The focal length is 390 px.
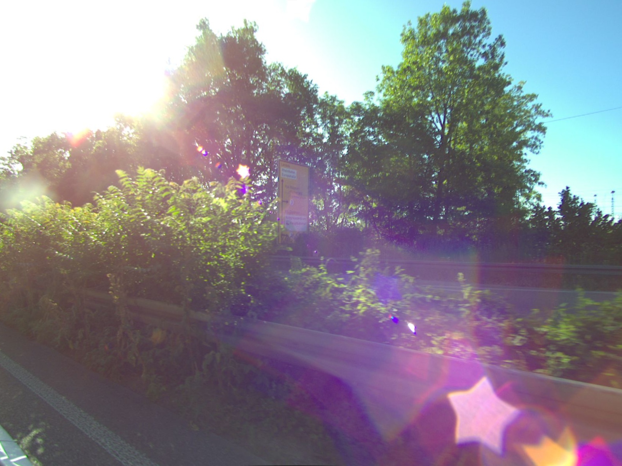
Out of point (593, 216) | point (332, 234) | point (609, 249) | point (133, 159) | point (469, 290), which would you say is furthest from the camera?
point (133, 159)

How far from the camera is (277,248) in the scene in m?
3.90

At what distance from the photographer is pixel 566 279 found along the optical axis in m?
14.1

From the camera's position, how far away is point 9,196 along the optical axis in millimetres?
67547

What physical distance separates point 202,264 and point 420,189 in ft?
67.9

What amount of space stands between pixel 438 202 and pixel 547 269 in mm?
11938

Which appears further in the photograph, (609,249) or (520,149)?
(520,149)

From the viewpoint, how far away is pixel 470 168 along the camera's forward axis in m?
20.5

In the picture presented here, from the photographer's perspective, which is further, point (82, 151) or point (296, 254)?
point (82, 151)

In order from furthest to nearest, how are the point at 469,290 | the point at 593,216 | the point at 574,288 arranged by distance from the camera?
the point at 593,216 > the point at 574,288 > the point at 469,290

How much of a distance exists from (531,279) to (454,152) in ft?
29.3

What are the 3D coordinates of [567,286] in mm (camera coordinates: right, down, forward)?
(8834, 1794, 13767)

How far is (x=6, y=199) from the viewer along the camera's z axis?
219ft

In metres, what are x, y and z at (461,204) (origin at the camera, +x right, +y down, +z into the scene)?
(9.48, -1.73, 24.89)

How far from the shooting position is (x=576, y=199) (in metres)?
16.2

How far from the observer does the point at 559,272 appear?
559 inches

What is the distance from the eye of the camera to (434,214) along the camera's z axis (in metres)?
25.4

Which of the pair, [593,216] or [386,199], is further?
[386,199]

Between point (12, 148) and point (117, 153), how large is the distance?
40.2 metres

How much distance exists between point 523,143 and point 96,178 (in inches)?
1540

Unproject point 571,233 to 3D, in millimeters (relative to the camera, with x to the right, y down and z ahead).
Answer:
(10365, 36, 15929)

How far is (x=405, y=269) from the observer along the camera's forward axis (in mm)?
3326

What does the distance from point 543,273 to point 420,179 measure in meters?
11.0
